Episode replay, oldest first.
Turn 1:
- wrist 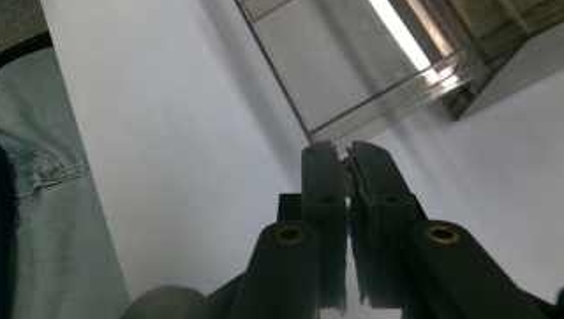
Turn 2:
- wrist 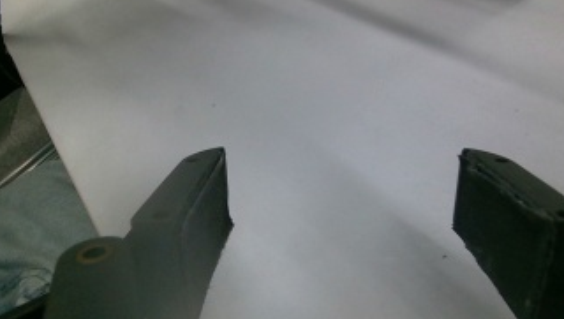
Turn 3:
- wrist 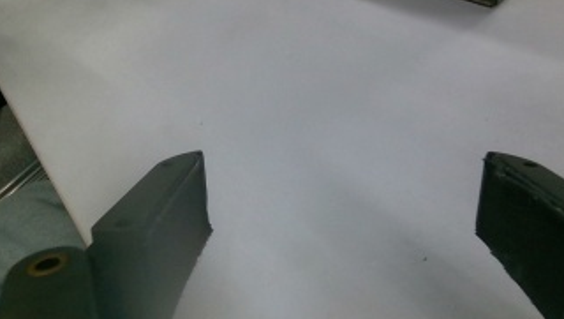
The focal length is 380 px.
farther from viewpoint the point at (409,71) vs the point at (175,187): The point at (409,71)
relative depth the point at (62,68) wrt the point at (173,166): 19.2 cm
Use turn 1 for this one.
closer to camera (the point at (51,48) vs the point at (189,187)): The point at (189,187)
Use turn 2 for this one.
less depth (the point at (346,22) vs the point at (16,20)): The point at (346,22)
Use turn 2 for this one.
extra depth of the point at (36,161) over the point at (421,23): 105.3 cm
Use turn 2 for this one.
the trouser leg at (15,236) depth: 30.1 cm
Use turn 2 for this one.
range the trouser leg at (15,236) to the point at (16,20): 17.8 cm
